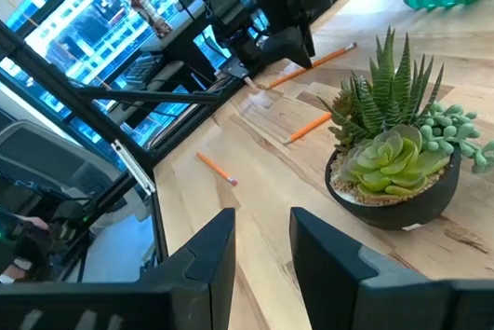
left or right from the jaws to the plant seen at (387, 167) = right
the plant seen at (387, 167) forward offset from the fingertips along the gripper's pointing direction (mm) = 107
